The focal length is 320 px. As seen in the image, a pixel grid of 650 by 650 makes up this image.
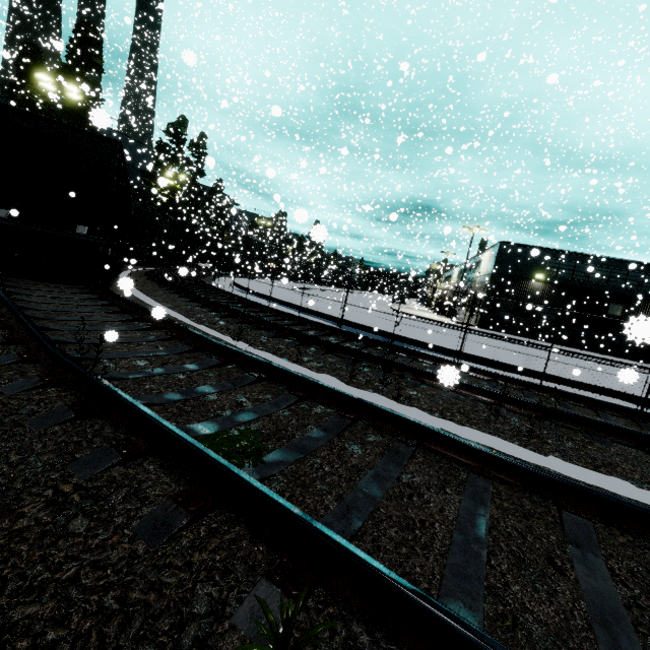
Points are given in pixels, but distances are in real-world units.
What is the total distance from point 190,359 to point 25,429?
246 centimetres

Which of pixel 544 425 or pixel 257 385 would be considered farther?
pixel 544 425

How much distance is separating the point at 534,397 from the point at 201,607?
7.40 m

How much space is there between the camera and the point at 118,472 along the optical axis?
7.24 feet

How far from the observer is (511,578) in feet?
6.57

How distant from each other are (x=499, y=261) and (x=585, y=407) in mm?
25207

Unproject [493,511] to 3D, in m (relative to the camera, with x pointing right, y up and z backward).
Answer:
(1.37, -1.52, -2.64)

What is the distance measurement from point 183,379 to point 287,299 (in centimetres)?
1550

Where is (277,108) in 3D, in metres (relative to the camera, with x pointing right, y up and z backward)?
(-0.67, 3.09, -4.63)

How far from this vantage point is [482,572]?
200cm

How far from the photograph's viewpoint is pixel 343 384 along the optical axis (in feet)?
18.3

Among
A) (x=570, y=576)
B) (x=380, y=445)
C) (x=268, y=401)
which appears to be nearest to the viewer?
(x=570, y=576)

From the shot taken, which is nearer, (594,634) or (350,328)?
(594,634)

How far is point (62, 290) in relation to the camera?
8.22 meters

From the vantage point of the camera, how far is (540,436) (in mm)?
4730

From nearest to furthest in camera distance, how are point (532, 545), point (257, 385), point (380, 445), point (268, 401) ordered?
point (532, 545), point (380, 445), point (268, 401), point (257, 385)

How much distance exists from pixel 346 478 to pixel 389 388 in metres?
3.12

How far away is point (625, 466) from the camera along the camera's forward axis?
4.26 m

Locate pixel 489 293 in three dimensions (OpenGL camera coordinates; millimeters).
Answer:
(14754, 2878, -29234)

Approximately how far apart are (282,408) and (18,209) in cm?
1062

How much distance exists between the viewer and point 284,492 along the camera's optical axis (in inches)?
93.5

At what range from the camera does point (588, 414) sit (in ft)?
20.9

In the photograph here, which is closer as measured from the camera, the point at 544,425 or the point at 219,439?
the point at 219,439
